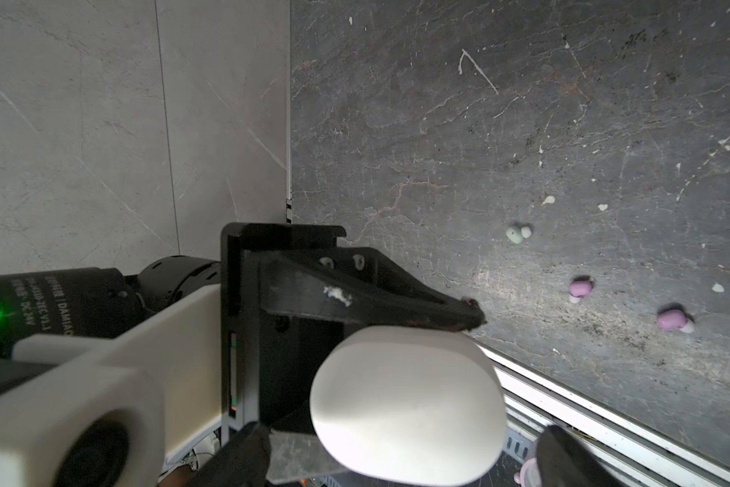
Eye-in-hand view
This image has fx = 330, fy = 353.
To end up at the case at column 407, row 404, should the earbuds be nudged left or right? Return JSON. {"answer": "left"}
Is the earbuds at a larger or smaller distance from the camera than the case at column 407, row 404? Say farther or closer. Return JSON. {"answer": "farther"}
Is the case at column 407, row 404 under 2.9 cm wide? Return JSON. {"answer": false}
